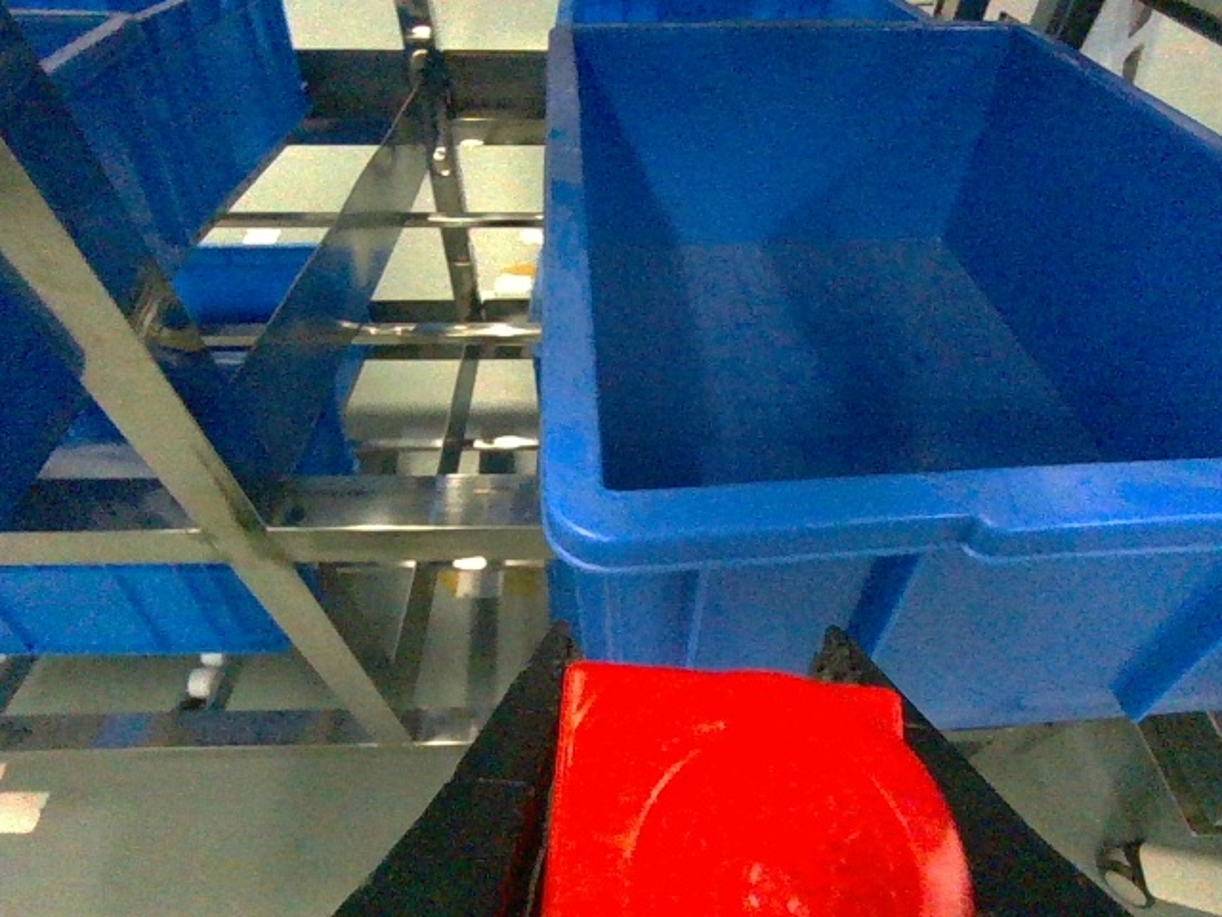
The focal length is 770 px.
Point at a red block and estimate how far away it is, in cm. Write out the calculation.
Location: (736, 793)
Opposite edges: (554, 789), (936, 789)
Size in the image = 936 − 554 = 382 px
Real size ≈ 3.2 cm
Depth = focal length × real size / size in the image = 770 × 3.2 / 382 = 6.5 cm
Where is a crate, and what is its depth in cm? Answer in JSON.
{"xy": [884, 291], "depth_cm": 61.2}
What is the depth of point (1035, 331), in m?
0.545
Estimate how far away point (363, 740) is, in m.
0.767
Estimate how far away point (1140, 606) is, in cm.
26.1
